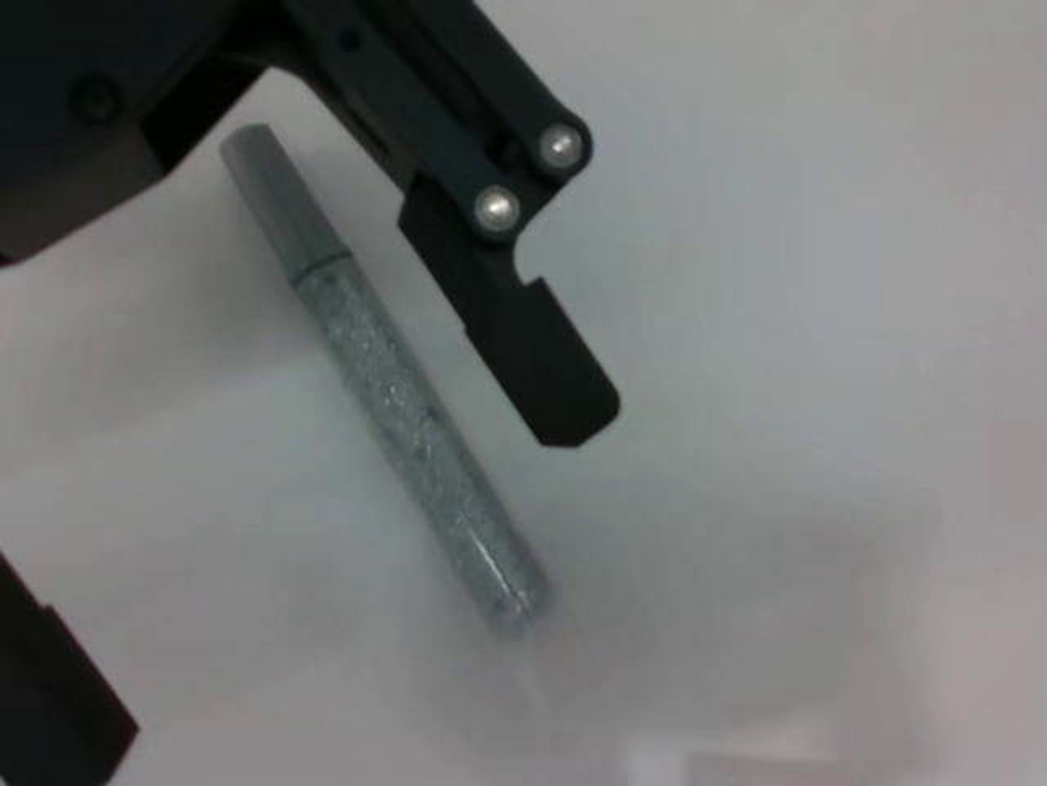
| the tube at (393,411) width (real) | 14 mm |
| length estimate for the tube at (393,411) | 113 mm |
